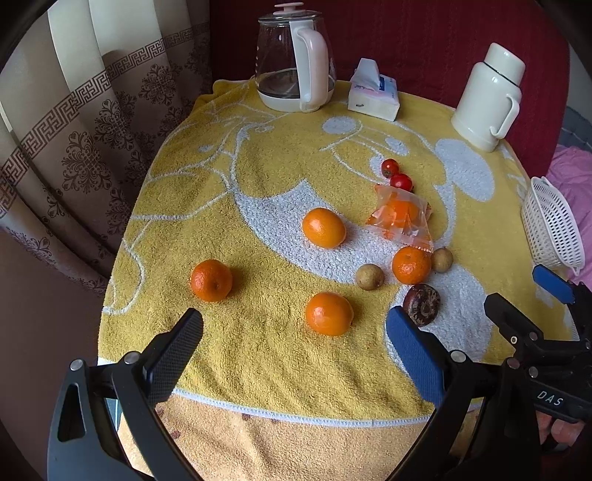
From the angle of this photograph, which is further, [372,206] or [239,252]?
[372,206]

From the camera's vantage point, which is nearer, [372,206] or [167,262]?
[167,262]

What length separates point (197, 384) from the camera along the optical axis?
0.17 metres

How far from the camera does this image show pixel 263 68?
312mm

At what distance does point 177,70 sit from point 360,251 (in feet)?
2.68

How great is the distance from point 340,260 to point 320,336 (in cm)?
8.0

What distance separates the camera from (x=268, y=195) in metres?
0.27

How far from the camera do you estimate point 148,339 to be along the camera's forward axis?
0.18m

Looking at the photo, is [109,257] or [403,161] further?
[109,257]

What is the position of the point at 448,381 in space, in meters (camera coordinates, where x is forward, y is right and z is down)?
(0.055, 0.054, 0.048)

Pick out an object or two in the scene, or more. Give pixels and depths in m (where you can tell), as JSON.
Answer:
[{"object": "tissue pack", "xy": [374, 94], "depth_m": 0.317}, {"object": "cream thermos", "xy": [490, 96]}, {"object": "glass kettle", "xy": [293, 61]}, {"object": "pink cloth", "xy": [571, 173]}]

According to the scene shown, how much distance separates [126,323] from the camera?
18.8 centimetres

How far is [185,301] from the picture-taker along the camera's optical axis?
0.20 meters

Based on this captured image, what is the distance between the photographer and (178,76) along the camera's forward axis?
54.7cm

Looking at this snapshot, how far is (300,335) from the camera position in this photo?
7.61 inches

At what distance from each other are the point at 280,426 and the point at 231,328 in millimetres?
103

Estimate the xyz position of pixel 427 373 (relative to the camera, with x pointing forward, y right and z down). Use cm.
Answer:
(6.4, 5.1, 4.9)

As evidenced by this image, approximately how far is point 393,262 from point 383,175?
0.14 meters
